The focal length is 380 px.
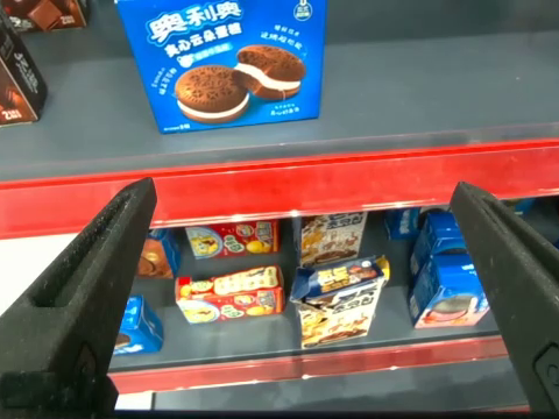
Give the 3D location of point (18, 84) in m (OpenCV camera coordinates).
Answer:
(-0.175, -0.084, 0.253)

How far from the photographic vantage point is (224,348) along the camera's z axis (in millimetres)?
567

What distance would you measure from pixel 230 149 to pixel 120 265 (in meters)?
0.161

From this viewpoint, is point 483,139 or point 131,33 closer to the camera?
point 131,33

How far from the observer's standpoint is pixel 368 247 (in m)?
0.665

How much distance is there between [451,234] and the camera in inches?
20.91

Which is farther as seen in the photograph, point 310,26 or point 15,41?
point 15,41

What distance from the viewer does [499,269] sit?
0.101 m

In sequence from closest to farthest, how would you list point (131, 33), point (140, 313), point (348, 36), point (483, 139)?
point (131, 33) → point (483, 139) → point (348, 36) → point (140, 313)

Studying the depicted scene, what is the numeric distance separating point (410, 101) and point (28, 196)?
26.5 cm

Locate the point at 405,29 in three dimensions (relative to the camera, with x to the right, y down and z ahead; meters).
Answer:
(0.111, -0.158, 0.337)

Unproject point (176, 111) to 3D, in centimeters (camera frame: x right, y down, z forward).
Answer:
(-6.7, -6.4, 24.8)

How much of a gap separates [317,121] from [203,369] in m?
0.444

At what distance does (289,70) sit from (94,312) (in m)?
0.194

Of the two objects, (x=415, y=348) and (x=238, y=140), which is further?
(x=415, y=348)

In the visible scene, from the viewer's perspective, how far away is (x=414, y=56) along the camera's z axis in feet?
1.021

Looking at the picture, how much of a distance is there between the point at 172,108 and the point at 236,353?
1.389 feet

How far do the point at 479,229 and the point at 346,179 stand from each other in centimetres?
14.4

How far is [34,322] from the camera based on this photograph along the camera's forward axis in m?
0.072

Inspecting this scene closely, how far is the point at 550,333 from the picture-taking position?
0.081m

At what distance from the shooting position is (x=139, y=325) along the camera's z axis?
20.19 inches

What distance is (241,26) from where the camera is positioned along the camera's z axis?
0.213 meters

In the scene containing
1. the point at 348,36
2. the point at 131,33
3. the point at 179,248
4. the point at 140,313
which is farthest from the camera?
the point at 179,248
